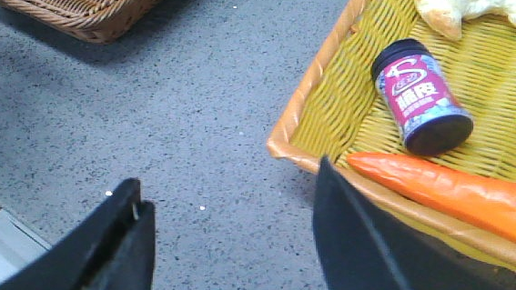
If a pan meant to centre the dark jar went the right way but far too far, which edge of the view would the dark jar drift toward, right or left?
left
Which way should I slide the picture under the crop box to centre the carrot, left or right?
left
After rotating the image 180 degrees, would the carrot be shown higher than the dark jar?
yes
